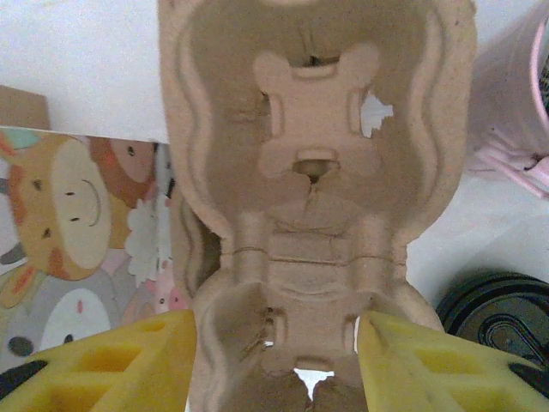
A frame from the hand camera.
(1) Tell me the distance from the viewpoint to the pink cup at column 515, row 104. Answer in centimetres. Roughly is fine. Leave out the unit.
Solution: 13
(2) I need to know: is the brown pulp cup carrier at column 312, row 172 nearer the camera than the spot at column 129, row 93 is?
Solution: Yes.
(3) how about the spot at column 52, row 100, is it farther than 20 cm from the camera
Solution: Yes.
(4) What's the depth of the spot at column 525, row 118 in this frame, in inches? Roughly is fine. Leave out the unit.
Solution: 5
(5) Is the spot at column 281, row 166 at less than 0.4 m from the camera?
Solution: Yes.
